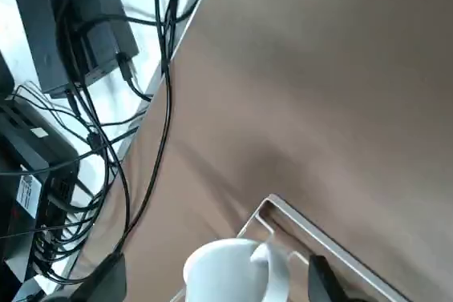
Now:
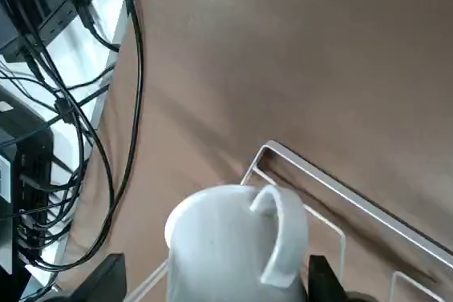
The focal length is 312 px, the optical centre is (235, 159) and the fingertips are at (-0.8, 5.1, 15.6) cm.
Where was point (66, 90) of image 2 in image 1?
[99, 127]
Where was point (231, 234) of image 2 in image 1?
[236, 282]
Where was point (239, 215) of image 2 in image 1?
[243, 266]
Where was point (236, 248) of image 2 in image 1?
[239, 293]
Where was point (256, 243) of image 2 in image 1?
[252, 289]
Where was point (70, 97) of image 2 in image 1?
[102, 133]
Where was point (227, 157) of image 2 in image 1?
[234, 202]
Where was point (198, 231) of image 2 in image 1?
[211, 276]
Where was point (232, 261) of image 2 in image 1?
out of view
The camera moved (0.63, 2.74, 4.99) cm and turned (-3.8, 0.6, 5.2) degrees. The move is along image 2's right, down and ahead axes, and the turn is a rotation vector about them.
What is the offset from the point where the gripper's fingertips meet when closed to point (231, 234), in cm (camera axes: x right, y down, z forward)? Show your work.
In image 1: (236, 282)
Lens distortion: small, but the shift is too small to rely on once the turn is undone
Depth ≈ 14.6 cm
Right of the camera = (x - centre x) × depth / focal length = (231 - 235) × 14.6 / 312 = -0.2 cm
Down from the camera = (y - centre y) × depth / focal length = (234 - 159) × 14.6 / 312 = 3.5 cm
Offset = (right, down, depth) - fingertips = (-0.2, 3.5, 14.6) - (-0.8, 5.1, 15.6) = (0.6, -1.6, -1.0) cm
Between the fingers? maybe
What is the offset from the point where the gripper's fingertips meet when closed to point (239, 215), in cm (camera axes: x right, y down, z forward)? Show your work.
In image 1: (243, 266)
Lens distortion: small
Without the rotation = (243, 266) rotated by (3.8, -0.6, -5.2) degrees = (248, 242)
Parallax in y = 242 - 215 = 27 px
Pixels from centre = 242 - 159 = 83 px
Depth = (focal length × move down - pixels from centre × move ahead) / parallax = (312 × 2.74 - 83 × 4.99) / 27 = (854.88 - 414.17) / 27 = 440.71 / 27 = 16.3 cm
Right of the camera = (x - centre x) × depth / focal length = (239 - 235) × 16.3 / 312 = 0.2 cm
Down from the camera = (y - centre y) × depth / focal length = (215 - 159) × 16.3 / 312 = 2.9 cm
Offset = (right, down, depth) - fingertips = (0.2, 2.9, 16.3) - (-0.8, 5.1, 15.6) = (1.0, -2.2, 0.7) cm
Between the fingers? no
